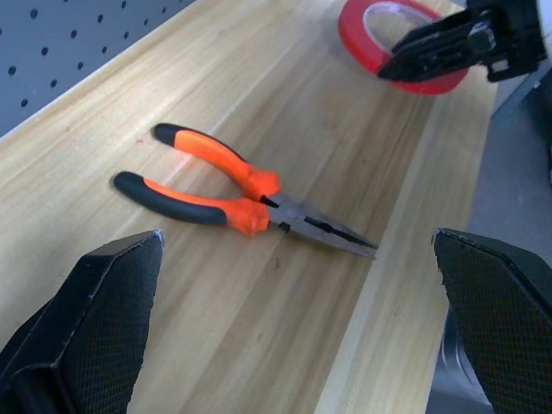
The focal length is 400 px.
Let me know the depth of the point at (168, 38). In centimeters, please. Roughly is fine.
The camera is 32 centimeters from the point at (168, 38).
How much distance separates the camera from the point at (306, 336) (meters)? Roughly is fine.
Looks like 0.22 meters.
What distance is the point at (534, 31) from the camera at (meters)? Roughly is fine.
Close to 0.24 meters.
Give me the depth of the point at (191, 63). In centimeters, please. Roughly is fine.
That's 31 centimeters.
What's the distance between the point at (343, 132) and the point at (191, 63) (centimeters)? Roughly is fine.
About 13 centimeters.
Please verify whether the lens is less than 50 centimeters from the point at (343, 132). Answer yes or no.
yes
